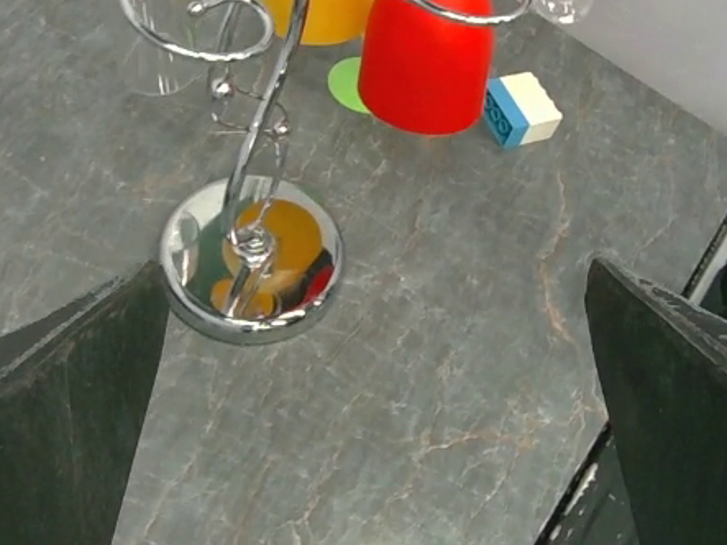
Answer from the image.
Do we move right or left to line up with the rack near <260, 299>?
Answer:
left
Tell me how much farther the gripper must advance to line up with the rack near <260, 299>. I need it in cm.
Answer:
approximately 19.1 cm
